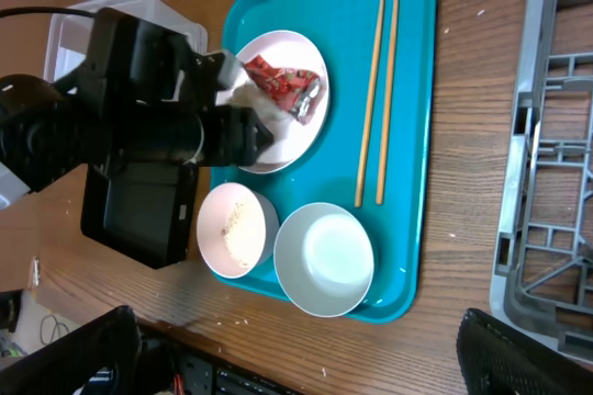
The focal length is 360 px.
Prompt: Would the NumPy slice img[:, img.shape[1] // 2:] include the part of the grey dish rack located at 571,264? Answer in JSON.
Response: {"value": "yes"}

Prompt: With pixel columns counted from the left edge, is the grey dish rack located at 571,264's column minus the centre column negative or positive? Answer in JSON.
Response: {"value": "positive"}

